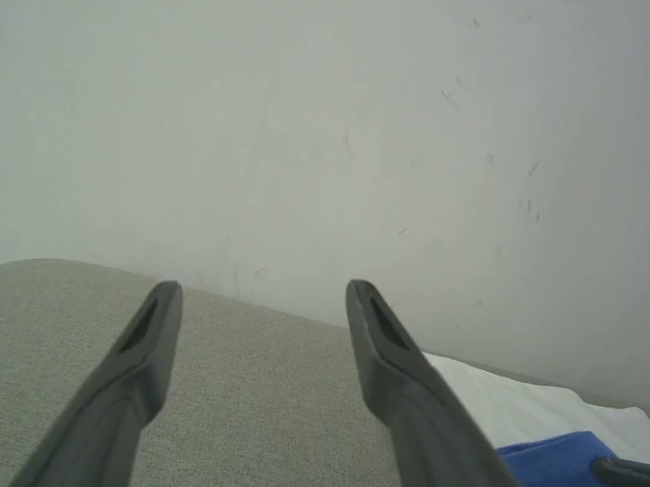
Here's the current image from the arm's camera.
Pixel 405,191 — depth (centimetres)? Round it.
69 cm

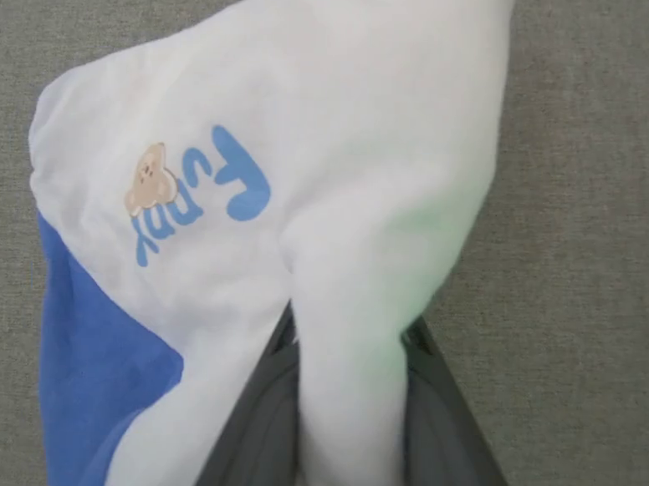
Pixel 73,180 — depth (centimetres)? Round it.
16 cm

